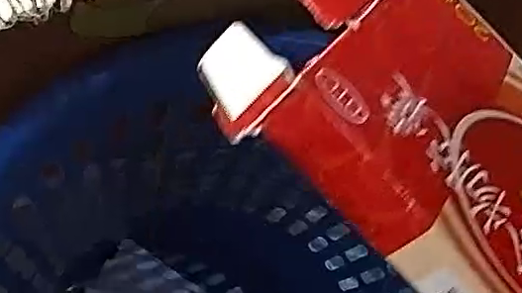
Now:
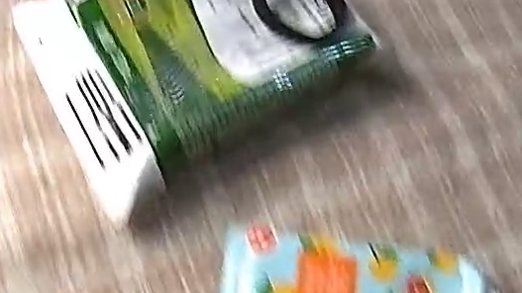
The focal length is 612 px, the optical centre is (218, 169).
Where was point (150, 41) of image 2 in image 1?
out of view
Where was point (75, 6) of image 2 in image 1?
out of view
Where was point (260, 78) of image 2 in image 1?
out of view
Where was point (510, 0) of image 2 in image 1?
out of view
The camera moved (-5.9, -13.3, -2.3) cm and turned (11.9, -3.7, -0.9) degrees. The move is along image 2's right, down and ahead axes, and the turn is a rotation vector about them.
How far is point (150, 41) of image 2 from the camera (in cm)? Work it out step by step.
In image 1: out of view, so can't triangulate
Estimated depth: about 22.6 cm
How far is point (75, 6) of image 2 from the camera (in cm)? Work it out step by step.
In image 1: out of view, so can't triangulate
Estimated depth: about 22.4 cm
